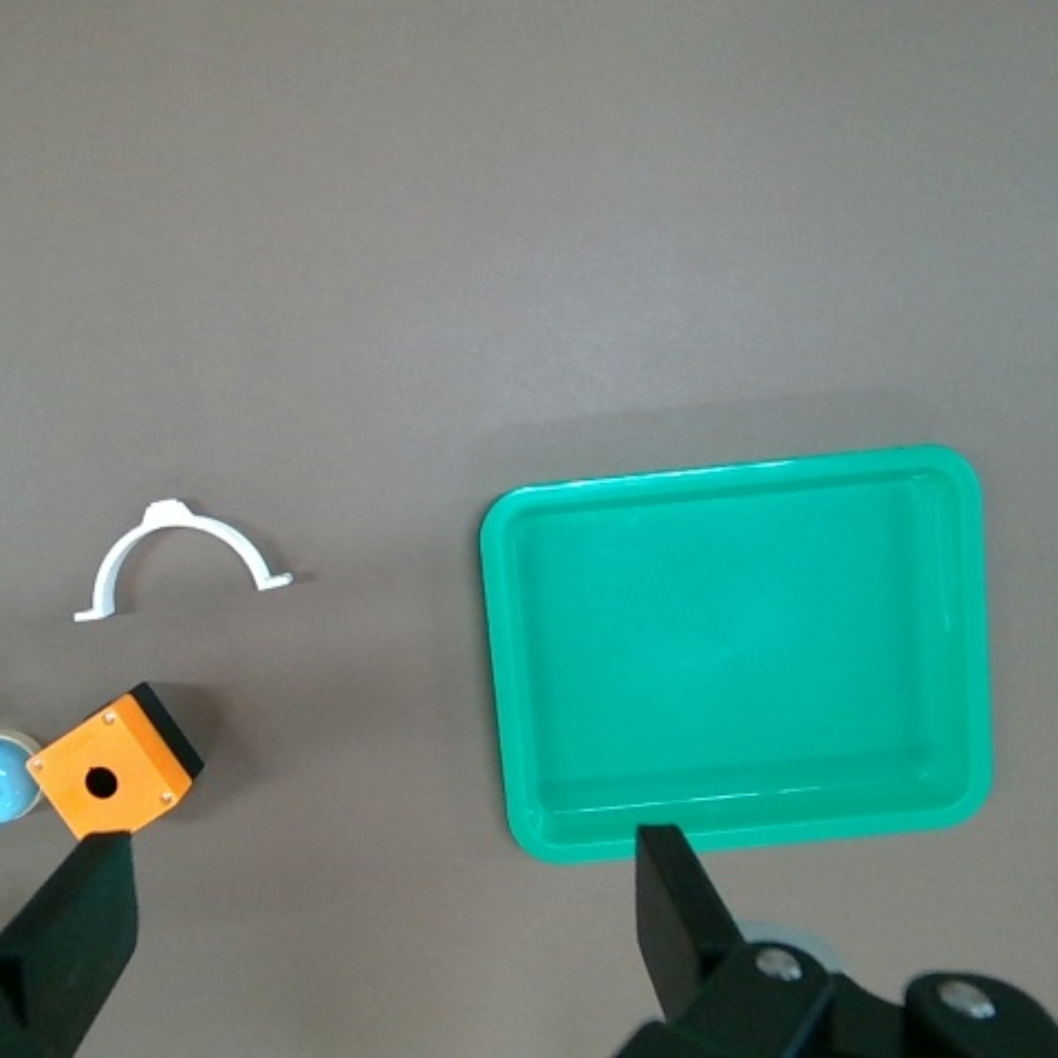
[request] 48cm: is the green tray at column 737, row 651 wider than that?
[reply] No.
